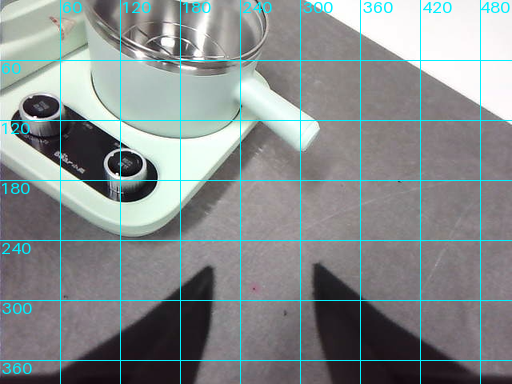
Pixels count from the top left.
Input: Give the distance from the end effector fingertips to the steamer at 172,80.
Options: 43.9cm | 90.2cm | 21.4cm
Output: 21.4cm
